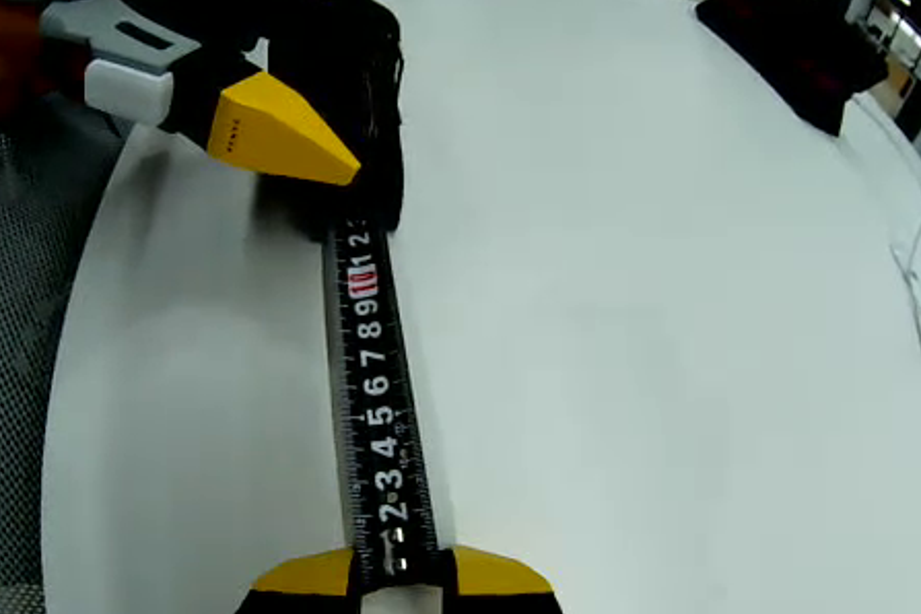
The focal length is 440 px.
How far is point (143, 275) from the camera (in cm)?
17.3
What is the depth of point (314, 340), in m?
0.15
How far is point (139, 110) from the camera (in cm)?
10.7
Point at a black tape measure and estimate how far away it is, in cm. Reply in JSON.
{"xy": [382, 462], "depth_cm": 11.5}
